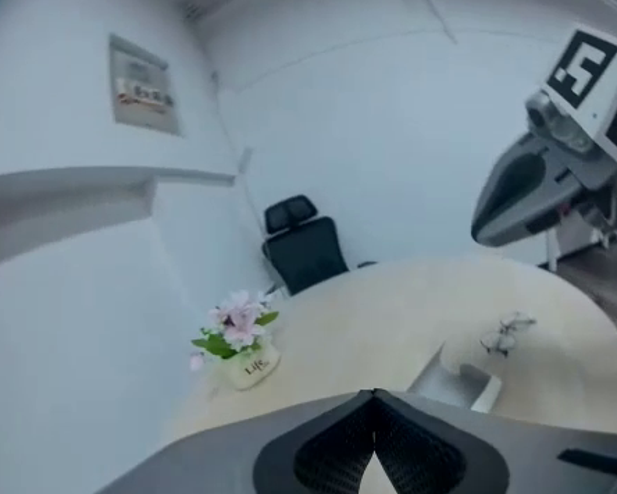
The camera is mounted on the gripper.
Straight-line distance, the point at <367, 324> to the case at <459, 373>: 24.2 cm.
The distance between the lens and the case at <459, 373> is 19.9 cm.
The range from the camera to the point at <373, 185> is 137.0 cm.
